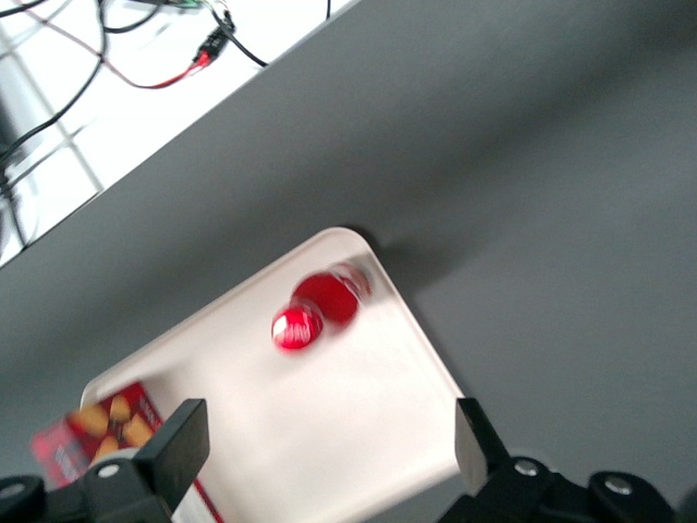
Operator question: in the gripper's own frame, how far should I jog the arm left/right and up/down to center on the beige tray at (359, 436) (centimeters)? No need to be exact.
Go 1 cm right and 15 cm down.
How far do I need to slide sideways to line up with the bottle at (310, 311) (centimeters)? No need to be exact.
Approximately 2 cm left.
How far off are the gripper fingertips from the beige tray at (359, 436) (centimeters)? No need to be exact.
I estimate 29 cm.
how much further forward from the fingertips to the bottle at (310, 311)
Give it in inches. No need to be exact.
That'd be 5 in.
